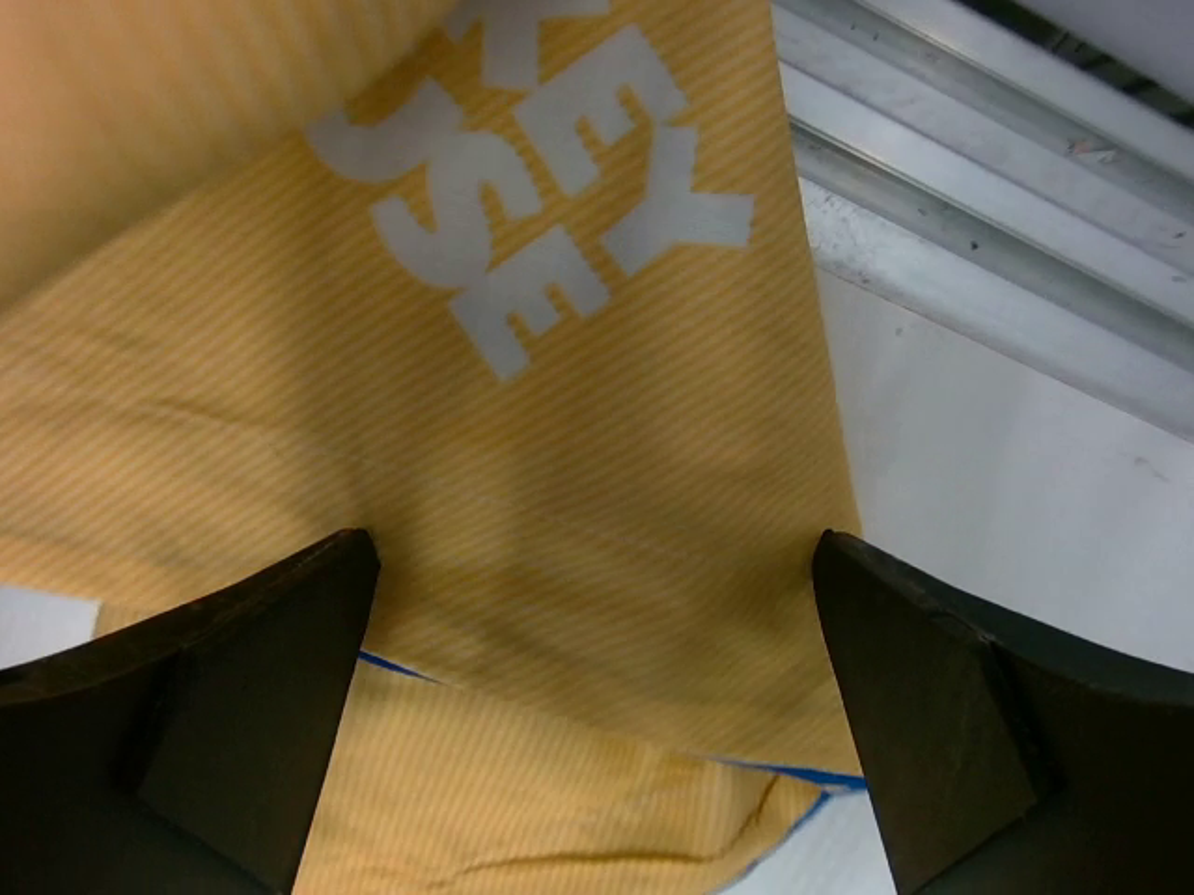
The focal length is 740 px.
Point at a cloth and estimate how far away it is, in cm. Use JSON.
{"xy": [495, 325], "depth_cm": 14.0}
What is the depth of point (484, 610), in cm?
14.7
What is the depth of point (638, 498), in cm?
14.4
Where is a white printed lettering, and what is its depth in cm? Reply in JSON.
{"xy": [583, 92], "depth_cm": 13.3}
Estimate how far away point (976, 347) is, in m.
0.152
